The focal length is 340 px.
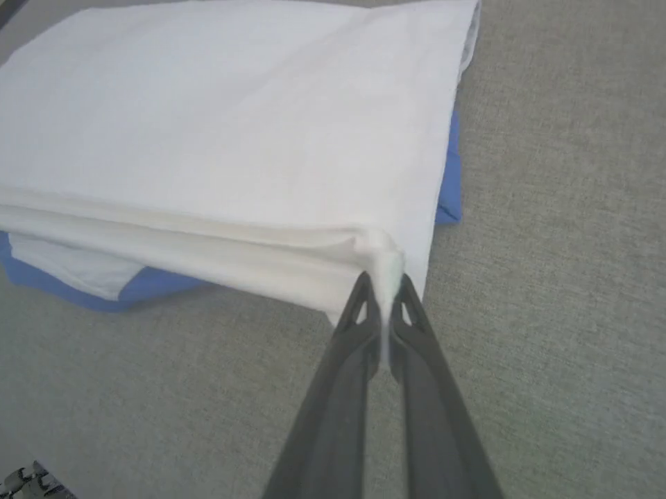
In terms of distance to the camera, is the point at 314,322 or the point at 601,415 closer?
the point at 601,415

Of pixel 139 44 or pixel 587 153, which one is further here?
pixel 139 44

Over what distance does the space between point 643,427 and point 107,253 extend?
22.1 cm

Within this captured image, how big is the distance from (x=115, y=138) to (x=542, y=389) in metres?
0.233

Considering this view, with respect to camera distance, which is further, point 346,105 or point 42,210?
point 42,210

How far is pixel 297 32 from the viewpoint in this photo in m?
0.187

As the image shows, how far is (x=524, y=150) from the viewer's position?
5.88 inches

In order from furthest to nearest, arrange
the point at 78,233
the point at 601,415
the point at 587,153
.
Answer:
the point at 78,233 → the point at 587,153 → the point at 601,415

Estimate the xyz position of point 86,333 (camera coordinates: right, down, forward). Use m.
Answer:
(-0.138, 0.047, 0.206)

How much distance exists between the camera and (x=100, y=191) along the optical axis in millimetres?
179

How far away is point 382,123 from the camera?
149mm

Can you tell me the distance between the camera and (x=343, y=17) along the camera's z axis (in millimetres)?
185

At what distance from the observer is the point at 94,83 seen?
0.216 m

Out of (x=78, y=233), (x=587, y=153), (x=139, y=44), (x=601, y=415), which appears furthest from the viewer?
(x=139, y=44)

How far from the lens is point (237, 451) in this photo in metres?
0.152

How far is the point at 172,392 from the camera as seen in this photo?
17.3 centimetres

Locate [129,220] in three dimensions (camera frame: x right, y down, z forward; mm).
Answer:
(-89, -13, 161)

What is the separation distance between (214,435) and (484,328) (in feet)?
0.418

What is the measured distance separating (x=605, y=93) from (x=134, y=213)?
0.228 metres

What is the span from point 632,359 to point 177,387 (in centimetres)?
19.3

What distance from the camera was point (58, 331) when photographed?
215 mm

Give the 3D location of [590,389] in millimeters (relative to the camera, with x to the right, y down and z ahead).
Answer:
(91, 49, 110)
